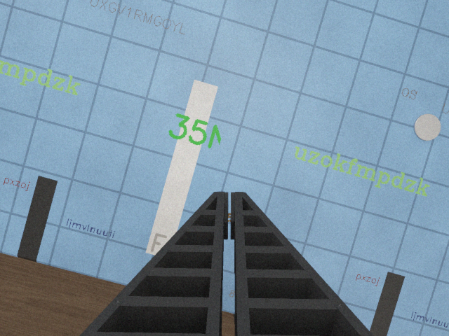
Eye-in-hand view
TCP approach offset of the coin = 116mm.
